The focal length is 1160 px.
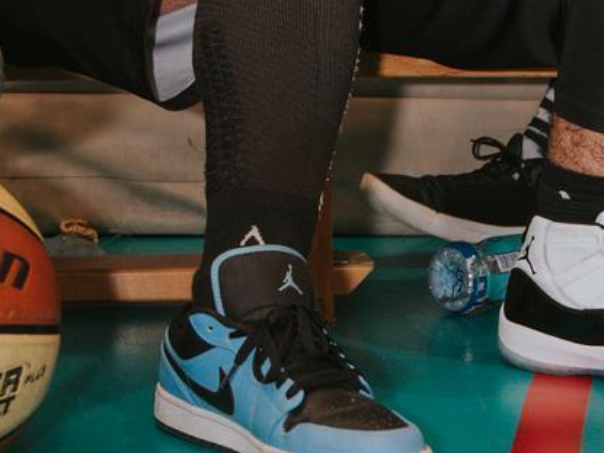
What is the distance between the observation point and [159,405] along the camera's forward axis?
4.41 ft

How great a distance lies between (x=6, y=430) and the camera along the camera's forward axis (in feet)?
3.66

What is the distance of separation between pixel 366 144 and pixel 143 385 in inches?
53.4

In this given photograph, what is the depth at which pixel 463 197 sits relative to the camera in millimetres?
2169

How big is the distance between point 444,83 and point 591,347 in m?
1.35

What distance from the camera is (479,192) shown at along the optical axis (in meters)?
2.18

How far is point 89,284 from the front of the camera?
1.92 m

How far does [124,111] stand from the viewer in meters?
2.79

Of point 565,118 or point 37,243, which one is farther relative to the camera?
point 565,118

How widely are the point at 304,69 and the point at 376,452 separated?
0.40 m

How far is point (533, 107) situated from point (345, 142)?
1.53 feet

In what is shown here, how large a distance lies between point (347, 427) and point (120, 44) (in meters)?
0.64

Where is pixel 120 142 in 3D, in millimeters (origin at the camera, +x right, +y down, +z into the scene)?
(-437, -205, 2805)

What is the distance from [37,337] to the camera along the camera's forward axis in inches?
43.7

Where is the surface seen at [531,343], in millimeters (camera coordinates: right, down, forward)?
(310, 156, 1558)

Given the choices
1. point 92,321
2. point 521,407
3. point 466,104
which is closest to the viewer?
point 521,407

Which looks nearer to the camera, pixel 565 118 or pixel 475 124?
pixel 565 118

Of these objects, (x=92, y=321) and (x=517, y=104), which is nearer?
(x=92, y=321)

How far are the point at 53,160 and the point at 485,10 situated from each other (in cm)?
150

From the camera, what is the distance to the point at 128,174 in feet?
9.26

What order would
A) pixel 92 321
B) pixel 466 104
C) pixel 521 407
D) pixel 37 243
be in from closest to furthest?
pixel 37 243
pixel 521 407
pixel 92 321
pixel 466 104

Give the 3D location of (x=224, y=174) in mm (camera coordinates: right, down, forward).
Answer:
(-81, -56, 1233)

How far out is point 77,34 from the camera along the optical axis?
59.7 inches
